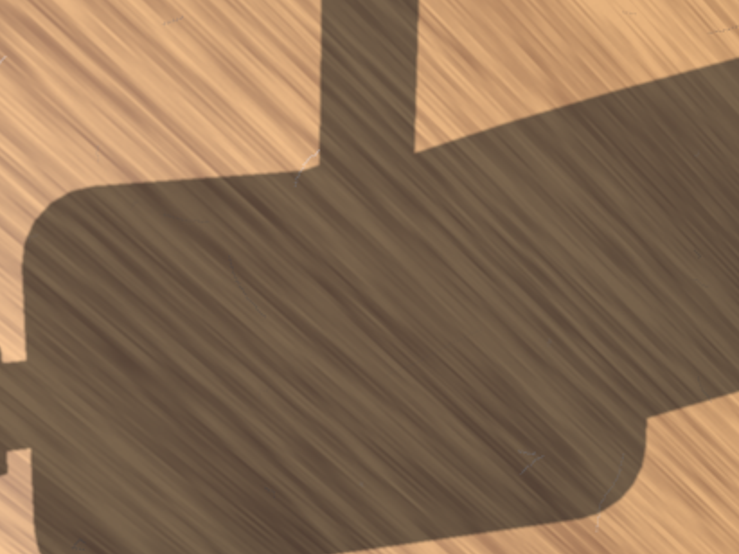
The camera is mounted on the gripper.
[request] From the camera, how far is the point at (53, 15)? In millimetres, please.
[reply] approximately 129 mm
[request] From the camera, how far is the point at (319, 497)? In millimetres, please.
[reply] approximately 146 mm
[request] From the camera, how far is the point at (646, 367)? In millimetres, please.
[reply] approximately 158 mm
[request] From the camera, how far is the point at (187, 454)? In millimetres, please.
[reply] approximately 140 mm
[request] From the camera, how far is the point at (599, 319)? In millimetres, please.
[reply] approximately 155 mm
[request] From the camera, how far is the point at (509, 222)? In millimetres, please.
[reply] approximately 149 mm
